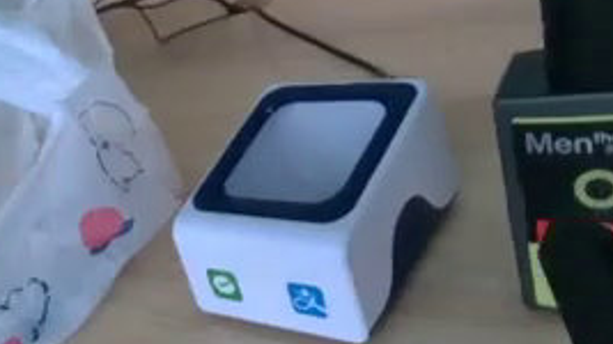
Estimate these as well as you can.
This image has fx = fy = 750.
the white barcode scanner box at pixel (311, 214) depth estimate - 30.8 cm
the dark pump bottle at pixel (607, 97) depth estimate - 22.6 cm
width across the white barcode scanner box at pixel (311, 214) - 10.3 cm
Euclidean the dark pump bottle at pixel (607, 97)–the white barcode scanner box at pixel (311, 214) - 11.7 cm
